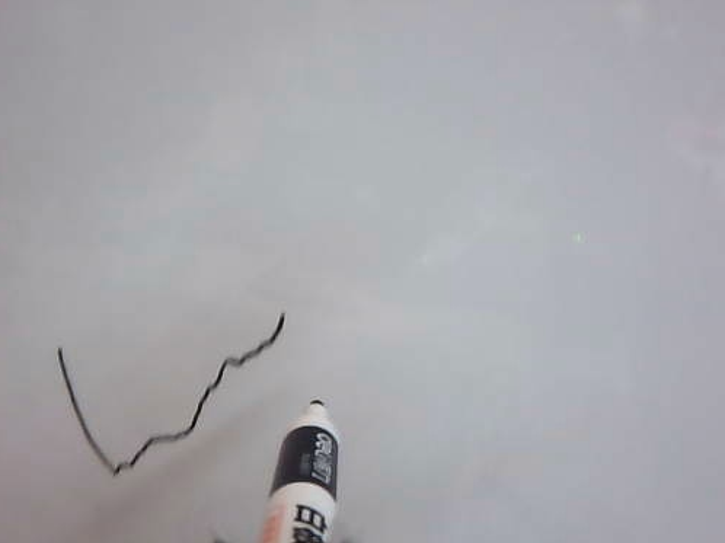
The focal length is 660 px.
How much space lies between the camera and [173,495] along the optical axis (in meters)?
0.307

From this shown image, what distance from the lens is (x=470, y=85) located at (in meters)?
0.208

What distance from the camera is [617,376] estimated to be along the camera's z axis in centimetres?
21.9

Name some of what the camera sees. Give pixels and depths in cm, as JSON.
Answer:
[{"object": "pen", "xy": [293, 527], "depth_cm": 11.2}]

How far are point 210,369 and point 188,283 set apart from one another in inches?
1.51

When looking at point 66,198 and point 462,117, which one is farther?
point 66,198

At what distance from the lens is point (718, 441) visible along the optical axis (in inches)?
8.49

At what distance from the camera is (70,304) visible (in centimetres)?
29.2

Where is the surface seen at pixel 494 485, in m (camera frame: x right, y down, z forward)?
(0.049, 0.080, 0.247)

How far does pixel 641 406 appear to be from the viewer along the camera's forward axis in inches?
8.66

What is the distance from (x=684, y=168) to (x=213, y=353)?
0.606ft

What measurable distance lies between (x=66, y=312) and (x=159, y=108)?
0.354 ft

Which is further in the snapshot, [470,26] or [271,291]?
[271,291]

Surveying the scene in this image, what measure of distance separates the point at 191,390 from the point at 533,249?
158 mm

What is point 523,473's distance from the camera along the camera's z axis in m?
0.241

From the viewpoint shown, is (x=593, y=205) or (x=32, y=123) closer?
(x=593, y=205)

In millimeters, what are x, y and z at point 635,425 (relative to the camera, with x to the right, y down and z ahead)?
(91, 51, 222)

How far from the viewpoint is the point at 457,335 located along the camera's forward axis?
0.233m
